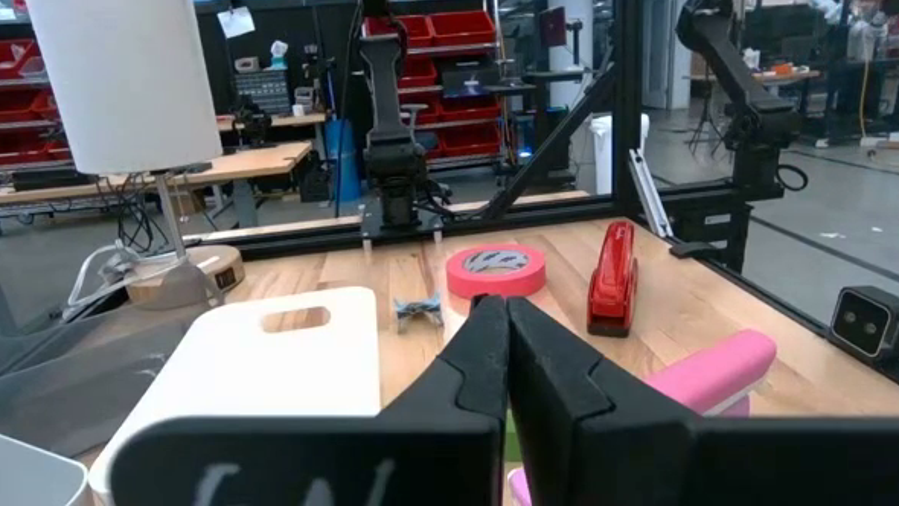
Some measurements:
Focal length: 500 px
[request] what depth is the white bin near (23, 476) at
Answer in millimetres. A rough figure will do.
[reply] I'd say 254 millimeters.
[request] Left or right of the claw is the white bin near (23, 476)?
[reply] I'd say left.
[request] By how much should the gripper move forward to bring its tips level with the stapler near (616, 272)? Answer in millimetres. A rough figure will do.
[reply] 350 millimeters ahead.
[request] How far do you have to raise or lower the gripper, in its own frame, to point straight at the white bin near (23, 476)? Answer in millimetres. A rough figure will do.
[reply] 148 millimeters down in the wrist view.
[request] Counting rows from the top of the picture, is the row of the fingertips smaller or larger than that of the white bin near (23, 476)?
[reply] The row number is smaller for the fingertips.
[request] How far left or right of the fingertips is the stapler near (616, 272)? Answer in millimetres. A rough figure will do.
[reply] 140 millimeters right to line up with the stapler near (616, 272).
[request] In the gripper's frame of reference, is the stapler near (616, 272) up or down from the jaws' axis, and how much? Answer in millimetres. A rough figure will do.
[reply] In the tool frame, the vertical correction needed to align with the stapler near (616, 272) is 144 millimeters down.
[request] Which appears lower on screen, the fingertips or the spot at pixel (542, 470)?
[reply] The spot at pixel (542, 470) is lower in the photo.
